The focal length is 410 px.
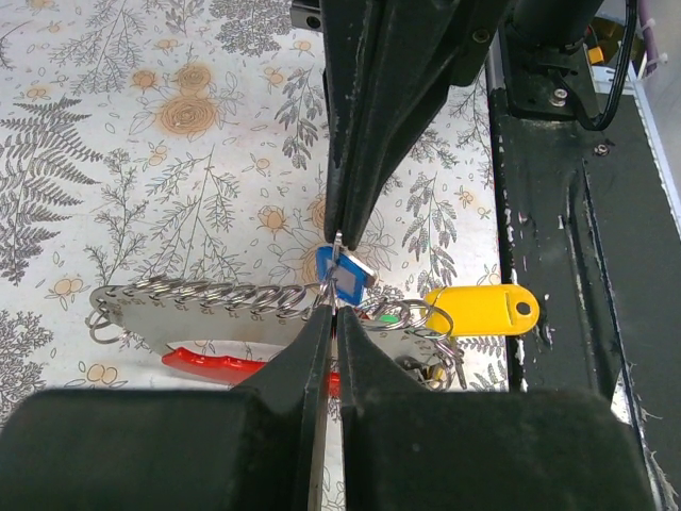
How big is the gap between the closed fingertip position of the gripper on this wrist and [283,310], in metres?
0.02

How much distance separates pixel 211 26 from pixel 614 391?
0.41 metres

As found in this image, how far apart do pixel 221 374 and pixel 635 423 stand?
222 mm

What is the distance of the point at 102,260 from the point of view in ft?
0.84

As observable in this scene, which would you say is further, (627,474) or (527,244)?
(527,244)

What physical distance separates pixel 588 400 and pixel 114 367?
0.814 ft

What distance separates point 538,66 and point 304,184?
0.731 feet

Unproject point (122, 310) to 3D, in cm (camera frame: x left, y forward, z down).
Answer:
(9.0, 16.8, 2.0)

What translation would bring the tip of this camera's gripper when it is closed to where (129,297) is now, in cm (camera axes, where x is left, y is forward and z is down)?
(8.0, 1.2, -0.4)

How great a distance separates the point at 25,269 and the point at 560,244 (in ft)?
1.12

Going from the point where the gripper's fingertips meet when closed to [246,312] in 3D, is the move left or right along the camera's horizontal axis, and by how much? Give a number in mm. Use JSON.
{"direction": "left", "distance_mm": 33}

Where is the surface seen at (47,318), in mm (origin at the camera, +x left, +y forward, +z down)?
(172, 238, 34)

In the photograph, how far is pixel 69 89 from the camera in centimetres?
32.1

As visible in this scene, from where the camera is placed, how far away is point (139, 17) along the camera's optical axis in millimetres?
365

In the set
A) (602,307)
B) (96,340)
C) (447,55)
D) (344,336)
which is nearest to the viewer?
(344,336)

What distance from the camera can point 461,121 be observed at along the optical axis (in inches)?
12.76

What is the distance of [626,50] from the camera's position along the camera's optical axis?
293mm

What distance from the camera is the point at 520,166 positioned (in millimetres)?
304

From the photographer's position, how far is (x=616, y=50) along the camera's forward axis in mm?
378

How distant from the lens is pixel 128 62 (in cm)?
33.8

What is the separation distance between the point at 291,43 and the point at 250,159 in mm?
132

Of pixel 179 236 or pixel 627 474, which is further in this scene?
pixel 179 236

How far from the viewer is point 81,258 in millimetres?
257

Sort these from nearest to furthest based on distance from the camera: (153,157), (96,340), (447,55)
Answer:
(447,55), (96,340), (153,157)

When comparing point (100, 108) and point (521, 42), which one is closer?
point (100, 108)

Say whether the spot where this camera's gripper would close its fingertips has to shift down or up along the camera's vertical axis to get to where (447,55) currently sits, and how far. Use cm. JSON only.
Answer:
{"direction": "up", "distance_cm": 8.8}

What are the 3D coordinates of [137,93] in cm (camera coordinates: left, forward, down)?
(16.2, 32.3, -13.2)
